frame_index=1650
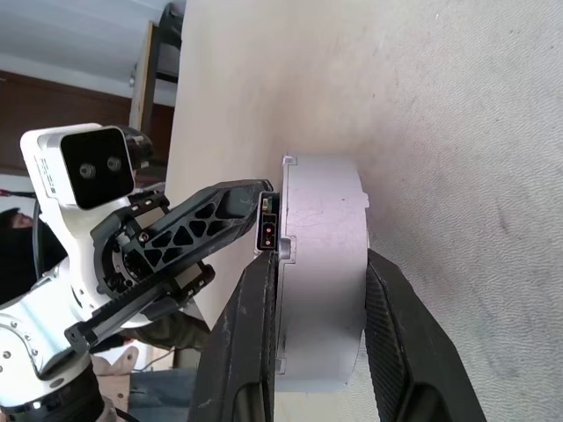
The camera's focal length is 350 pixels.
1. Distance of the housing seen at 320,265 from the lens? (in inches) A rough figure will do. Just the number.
3
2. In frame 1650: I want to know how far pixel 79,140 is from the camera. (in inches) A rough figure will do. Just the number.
6
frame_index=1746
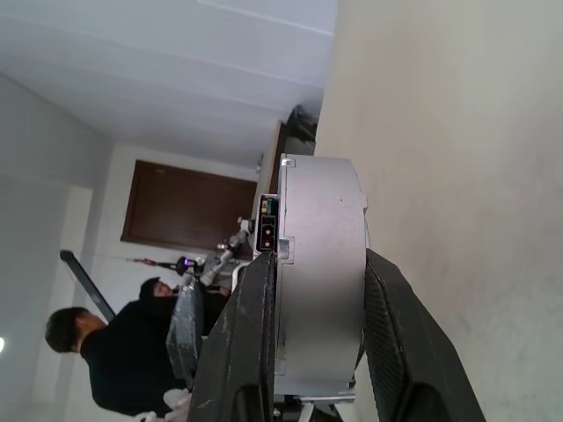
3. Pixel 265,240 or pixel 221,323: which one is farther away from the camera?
pixel 265,240
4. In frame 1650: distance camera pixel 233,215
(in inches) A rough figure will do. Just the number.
6
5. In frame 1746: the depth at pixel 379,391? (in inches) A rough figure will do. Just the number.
3
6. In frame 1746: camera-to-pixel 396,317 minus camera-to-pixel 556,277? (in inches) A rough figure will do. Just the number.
-3
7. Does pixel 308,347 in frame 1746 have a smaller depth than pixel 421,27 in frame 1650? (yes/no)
yes
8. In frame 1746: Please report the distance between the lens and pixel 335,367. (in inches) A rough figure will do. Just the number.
4
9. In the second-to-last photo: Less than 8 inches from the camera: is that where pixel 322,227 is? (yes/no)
yes
